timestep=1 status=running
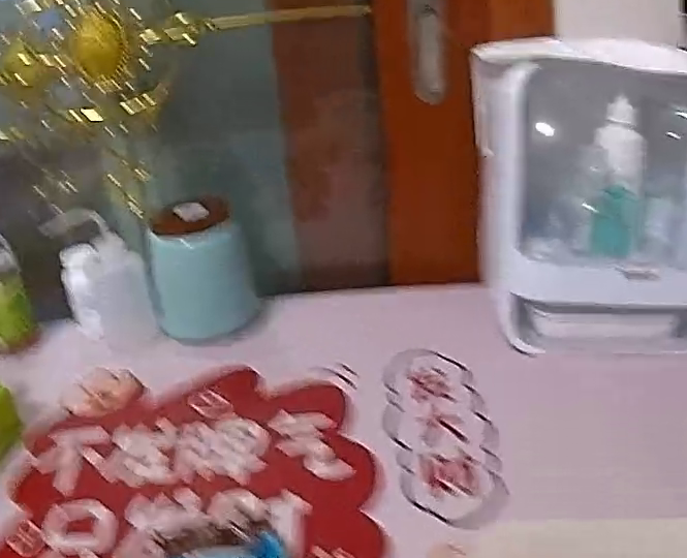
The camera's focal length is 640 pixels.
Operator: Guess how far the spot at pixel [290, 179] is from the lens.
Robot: 74.8 cm
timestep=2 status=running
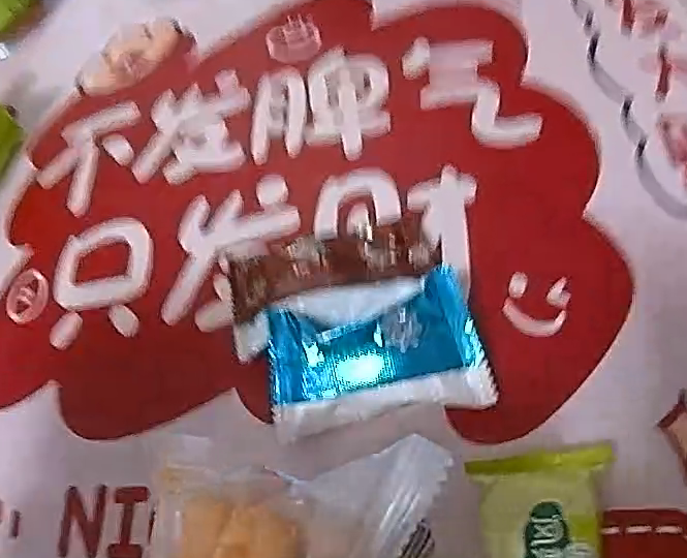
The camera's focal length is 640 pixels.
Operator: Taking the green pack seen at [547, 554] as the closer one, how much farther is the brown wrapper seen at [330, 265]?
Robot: 7.9 cm
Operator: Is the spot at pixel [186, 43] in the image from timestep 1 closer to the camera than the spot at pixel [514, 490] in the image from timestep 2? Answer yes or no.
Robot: no
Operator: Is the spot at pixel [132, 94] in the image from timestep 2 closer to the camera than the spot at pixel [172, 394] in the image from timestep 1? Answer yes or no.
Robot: yes
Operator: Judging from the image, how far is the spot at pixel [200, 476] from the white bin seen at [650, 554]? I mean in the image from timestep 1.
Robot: 34.8 cm
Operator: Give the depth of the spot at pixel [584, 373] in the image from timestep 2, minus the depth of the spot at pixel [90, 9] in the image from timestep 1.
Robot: -40.3 cm
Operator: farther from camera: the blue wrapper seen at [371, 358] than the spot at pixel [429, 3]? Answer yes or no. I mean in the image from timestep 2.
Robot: no
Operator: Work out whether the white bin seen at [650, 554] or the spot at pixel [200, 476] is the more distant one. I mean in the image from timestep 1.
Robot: the spot at pixel [200, 476]
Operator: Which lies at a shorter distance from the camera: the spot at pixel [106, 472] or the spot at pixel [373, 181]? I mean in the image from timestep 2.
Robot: the spot at pixel [106, 472]
